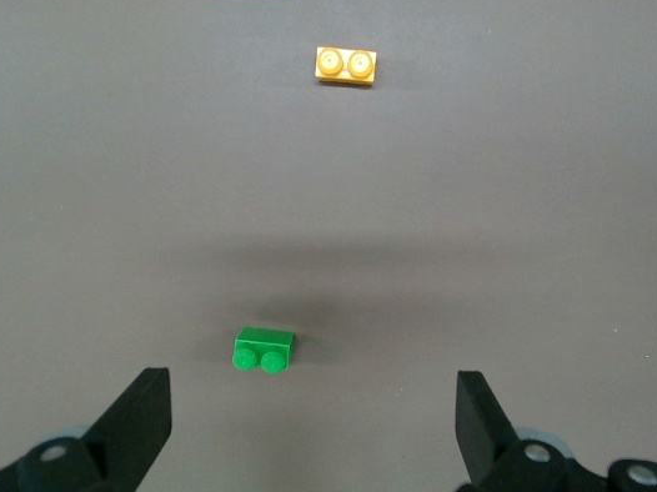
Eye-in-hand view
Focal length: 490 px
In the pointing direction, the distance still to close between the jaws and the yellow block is 35.1 centimetres.
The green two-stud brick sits 54.6 centimetres from the camera.
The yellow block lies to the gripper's right.
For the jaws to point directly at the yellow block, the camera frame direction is up.
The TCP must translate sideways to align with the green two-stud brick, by 8.4 centimetres to the left.
